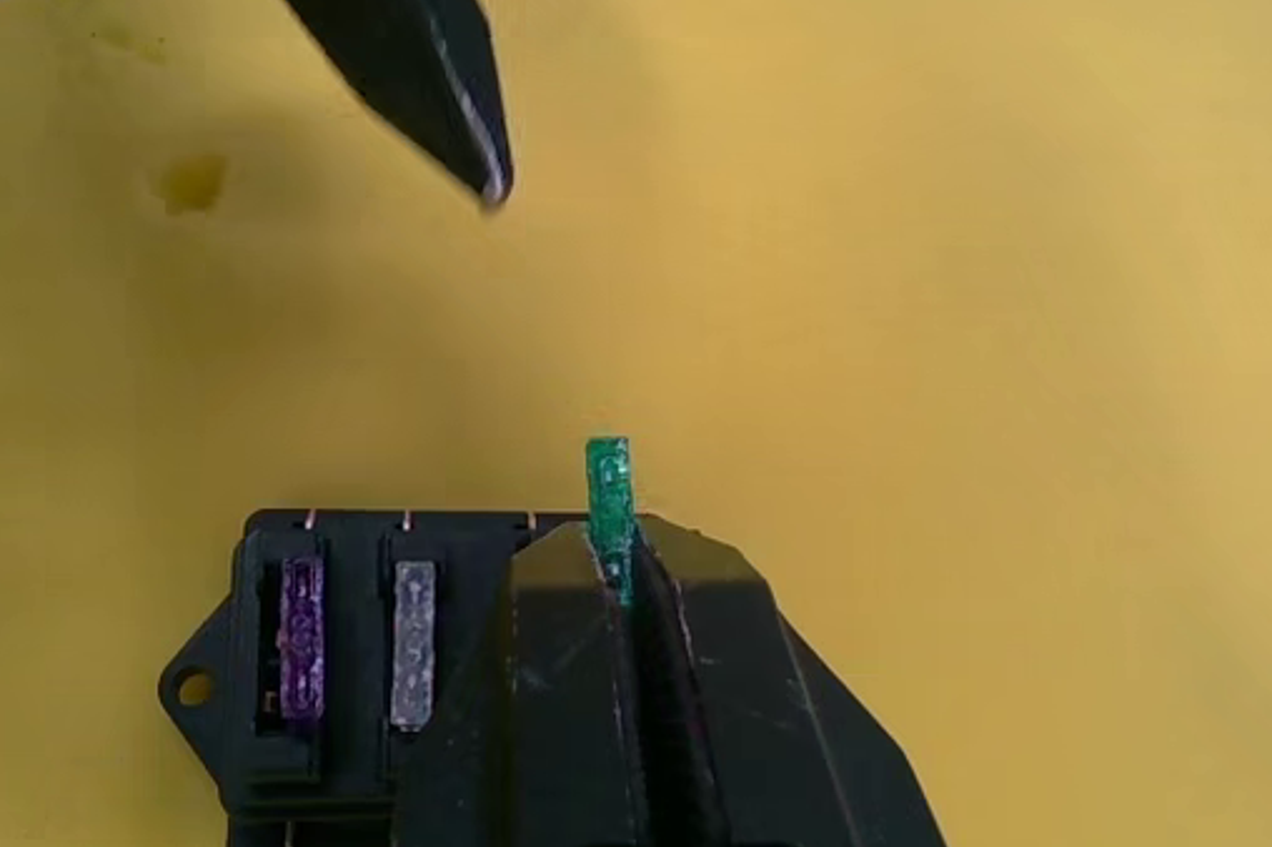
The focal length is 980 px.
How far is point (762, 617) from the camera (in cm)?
7.5
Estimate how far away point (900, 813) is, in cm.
6.4
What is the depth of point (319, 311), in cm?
16.3
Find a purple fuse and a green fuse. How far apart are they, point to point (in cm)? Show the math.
Purple fuse: pixel (301, 640), depth: about 12.8 cm
Green fuse: pixel (612, 509), depth: about 9.8 cm
Offset across the image: about 4.2 cm
Depth offset = 12.8 - 9.8 = 3.0 cm
Distance = sqrt(offset across the image^2 + depth offset^2) = sqrt(4.2^2 + 3.0^2) = 5.2 cm
